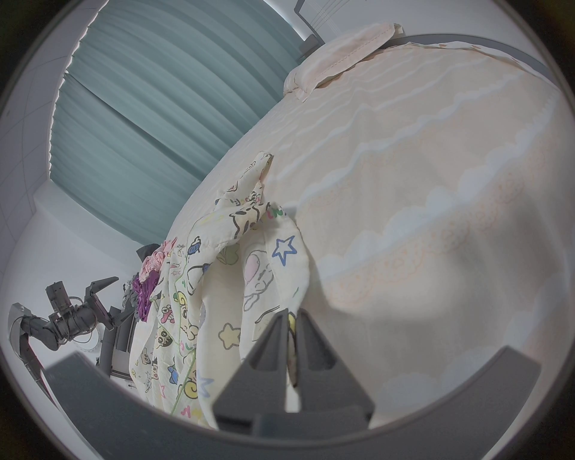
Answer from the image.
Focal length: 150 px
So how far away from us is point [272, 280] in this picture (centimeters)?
Point [272, 280] sits about 10.8 centimeters away.
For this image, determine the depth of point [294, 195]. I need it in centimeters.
Its depth is about 16.0 centimeters.
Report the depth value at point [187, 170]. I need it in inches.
Depth: 53.6 inches.
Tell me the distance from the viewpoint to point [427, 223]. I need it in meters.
Point [427, 223] sits about 0.065 meters away.
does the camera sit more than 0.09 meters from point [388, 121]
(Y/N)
Y
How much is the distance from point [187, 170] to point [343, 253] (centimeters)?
Looks like 175.9 centimeters.
